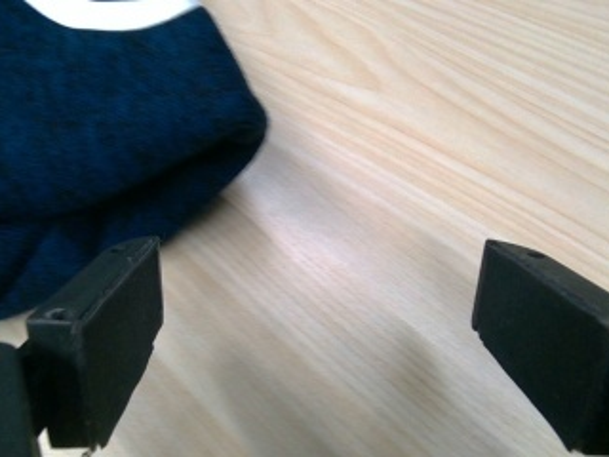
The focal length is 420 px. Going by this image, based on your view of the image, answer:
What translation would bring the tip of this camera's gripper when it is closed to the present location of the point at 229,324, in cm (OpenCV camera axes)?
(-2.4, 2.3, 1.2)

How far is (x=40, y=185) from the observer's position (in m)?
0.13

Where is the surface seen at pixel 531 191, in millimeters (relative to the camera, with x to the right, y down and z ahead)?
(81, -13, 152)

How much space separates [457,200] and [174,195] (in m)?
0.10

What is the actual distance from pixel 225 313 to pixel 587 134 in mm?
152

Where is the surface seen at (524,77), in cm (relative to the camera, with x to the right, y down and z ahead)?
(9.2, -6.4, 18.0)

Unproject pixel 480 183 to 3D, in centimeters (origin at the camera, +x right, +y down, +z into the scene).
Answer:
(6.3, -1.6, 15.3)

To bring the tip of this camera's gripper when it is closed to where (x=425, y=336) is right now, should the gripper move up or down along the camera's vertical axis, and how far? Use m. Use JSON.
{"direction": "down", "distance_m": 0.026}

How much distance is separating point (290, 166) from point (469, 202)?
0.06 m

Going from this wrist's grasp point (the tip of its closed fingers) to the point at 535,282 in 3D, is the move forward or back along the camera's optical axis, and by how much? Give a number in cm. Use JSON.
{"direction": "back", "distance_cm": 3.3}

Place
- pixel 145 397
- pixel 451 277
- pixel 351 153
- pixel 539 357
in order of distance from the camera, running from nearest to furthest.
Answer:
1. pixel 539 357
2. pixel 145 397
3. pixel 451 277
4. pixel 351 153

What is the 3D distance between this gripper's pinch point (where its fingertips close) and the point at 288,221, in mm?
31

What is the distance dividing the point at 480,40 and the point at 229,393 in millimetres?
180

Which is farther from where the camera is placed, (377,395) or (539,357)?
(377,395)

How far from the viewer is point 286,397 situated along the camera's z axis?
11.6cm

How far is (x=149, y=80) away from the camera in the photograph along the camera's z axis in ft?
0.47

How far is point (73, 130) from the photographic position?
0.13 meters

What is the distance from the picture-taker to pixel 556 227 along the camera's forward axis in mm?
145

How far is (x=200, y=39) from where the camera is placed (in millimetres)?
153

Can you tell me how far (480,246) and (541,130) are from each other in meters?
0.06

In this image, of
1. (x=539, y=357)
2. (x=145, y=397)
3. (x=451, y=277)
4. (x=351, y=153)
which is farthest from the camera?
(x=351, y=153)

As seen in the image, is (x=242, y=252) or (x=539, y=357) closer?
(x=539, y=357)

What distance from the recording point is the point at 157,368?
117 millimetres

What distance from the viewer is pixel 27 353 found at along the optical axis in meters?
0.06

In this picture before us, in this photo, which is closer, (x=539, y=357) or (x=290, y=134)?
(x=539, y=357)

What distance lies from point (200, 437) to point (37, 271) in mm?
69

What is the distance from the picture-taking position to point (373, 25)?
192 mm
